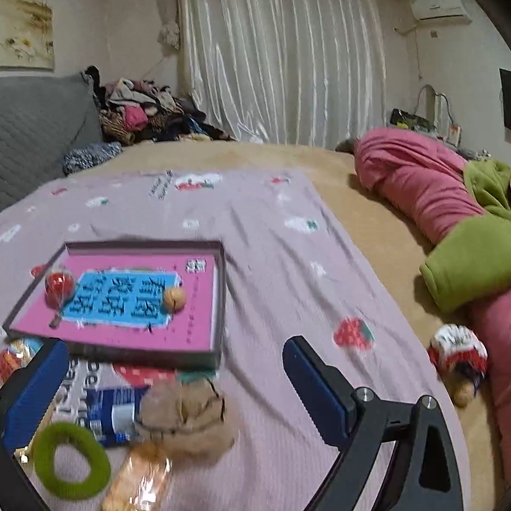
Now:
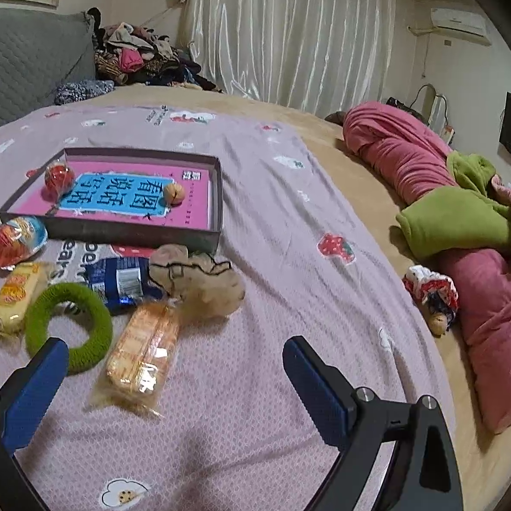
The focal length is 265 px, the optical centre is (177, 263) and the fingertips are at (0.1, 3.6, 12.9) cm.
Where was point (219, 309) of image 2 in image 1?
[210, 452]
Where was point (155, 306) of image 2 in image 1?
[147, 448]
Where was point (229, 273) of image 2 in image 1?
[221, 413]
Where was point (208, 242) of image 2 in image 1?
[209, 360]
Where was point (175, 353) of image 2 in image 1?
[169, 488]
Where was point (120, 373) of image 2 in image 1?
out of view
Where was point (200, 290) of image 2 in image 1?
[190, 432]
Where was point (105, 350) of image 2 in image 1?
[104, 485]
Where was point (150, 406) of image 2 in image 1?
out of view
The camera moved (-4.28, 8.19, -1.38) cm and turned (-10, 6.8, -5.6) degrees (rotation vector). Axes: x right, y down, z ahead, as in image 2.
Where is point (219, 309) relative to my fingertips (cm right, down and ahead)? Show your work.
Same point in image 1: (210, 452)
Lens distortion: too large to triangulate
Depth by eye ~ 20.8 cm
Right of the camera = (x - centre x) * depth / focal length = (219 - 177) * 20.8 / 265 = 3.3 cm
Down from the camera = (y - centre y) * depth / focal length = (309 - 263) * 20.8 / 265 = 3.6 cm
Offset = (right, down, depth) - fingertips = (3.3, 3.6, 20.8) - (0.1, 3.6, 12.9) = (3.2, 0.0, 7.9) cm
Between the fingers? no
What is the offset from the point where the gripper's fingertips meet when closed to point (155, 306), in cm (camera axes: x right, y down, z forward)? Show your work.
Same point in image 1: (147, 448)
Lens distortion: too large to triangulate
Depth by eye ~ 20.9 cm
Right of the camera = (x - centre x) * depth / focal length = (155 - 177) * 20.9 / 265 = -1.7 cm
Down from the camera = (y - centre y) * depth / focal length = (306 - 263) * 20.9 / 265 = 3.4 cm
Offset = (right, down, depth) - fingertips = (-1.7, 3.4, 20.9) - (0.1, 3.6, 12.9) = (-1.8, -0.2, 8.0) cm
Between the fingers? no
